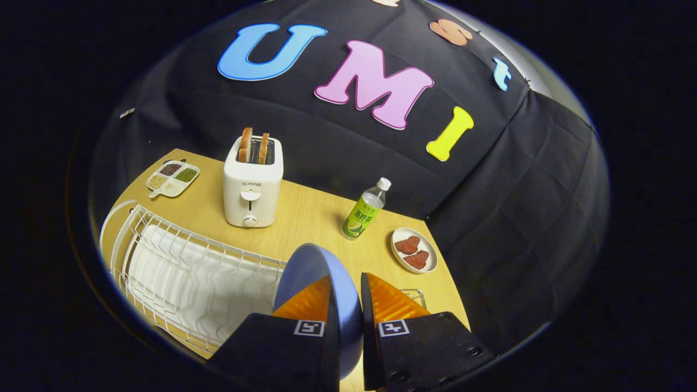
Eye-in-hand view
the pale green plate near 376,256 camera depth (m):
Not visible.
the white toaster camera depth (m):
0.277
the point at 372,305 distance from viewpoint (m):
0.091
